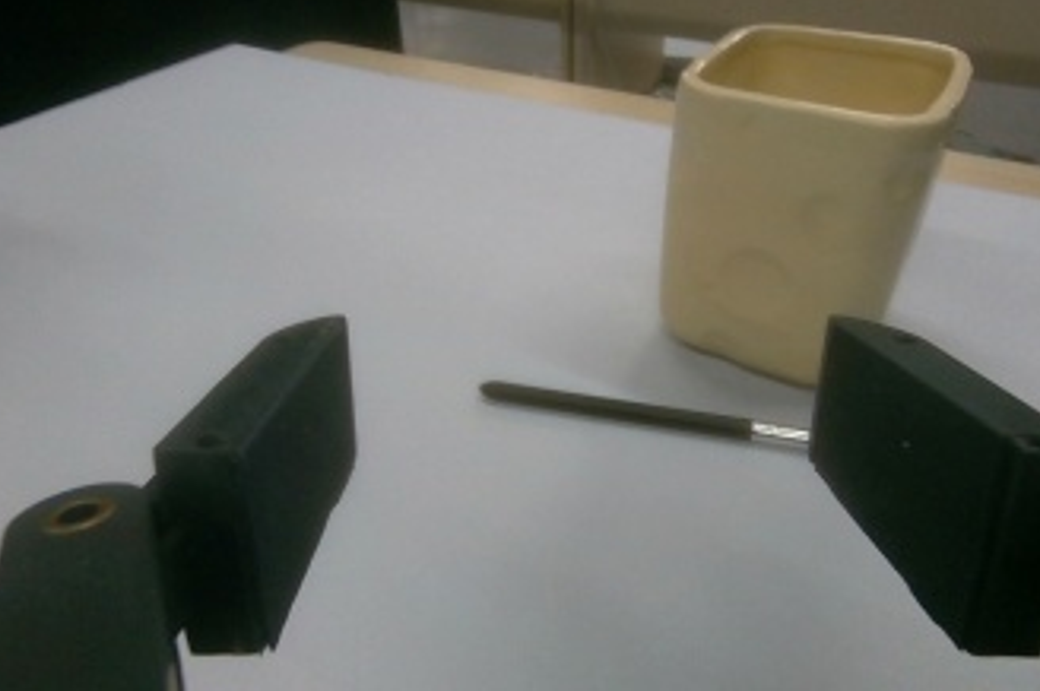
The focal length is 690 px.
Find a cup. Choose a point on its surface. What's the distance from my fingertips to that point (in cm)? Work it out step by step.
Where the fingertips would meet: at (573, 351), depth: about 11.2 cm
Cup: at (816, 109), depth: about 20.1 cm
Forward = object depth - fingertip depth = 20.1 - 11.2 = 8.9 cm
Right of the fingertips: about 7.8 cm
Down from the fingertips: about -6.6 cm
Total distance = sqrt(forward^2 + right^2 + down^2) = sqrt(8.9^2 + 7.8^2 + (-6.6)^2) = 13.6 cm
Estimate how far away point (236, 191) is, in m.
0.413
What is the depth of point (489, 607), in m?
0.202
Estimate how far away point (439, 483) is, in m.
0.238
